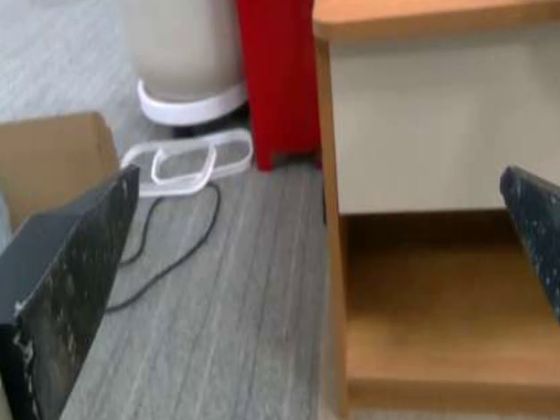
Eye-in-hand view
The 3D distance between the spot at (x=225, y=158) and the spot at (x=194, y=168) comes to 0.077 m.
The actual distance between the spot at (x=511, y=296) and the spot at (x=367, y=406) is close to 0.236 m.
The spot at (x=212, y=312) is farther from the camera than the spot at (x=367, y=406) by 0.159 m.
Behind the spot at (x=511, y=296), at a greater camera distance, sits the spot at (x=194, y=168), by 0.426 m.
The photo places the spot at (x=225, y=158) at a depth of 1.062 m.
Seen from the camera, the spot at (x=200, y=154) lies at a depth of 1.083 m.
